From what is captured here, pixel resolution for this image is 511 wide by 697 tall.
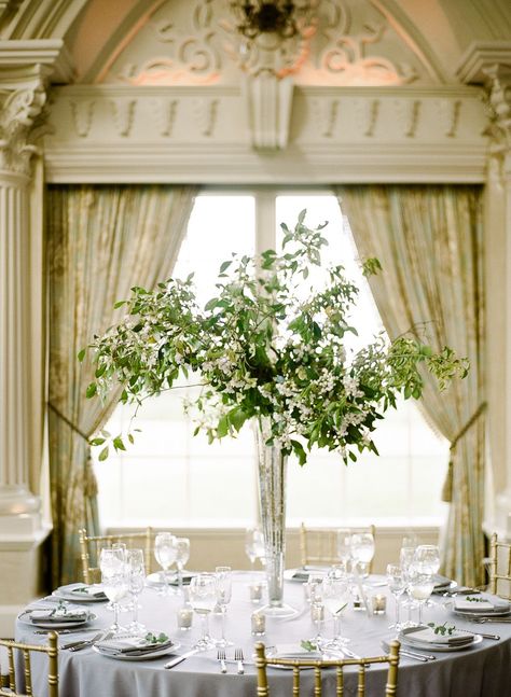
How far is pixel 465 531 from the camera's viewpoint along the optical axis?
223 inches

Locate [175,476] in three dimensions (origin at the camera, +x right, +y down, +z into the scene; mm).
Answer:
(-499, 796, 5855)

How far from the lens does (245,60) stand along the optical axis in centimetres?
546

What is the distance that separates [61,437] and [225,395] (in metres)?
2.71

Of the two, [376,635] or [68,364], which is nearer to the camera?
[376,635]

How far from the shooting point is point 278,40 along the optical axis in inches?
213

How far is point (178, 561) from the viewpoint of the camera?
3.73 metres

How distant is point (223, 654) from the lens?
2.89m

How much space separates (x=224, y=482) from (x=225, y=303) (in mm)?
3493

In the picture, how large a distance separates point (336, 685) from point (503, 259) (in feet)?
11.5

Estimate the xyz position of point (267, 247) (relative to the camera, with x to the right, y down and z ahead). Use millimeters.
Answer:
(76, -622, 5793)

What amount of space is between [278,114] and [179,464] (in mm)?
2199

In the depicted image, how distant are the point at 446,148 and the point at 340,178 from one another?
658mm

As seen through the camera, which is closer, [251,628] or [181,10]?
[251,628]

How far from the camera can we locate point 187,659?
2883 mm

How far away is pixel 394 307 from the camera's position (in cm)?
572

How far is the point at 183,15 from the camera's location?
18.9 feet

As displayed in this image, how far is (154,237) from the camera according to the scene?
5695 millimetres

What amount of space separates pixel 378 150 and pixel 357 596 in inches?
116

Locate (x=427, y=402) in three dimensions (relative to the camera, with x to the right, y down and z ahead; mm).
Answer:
(1035, 324, 5676)
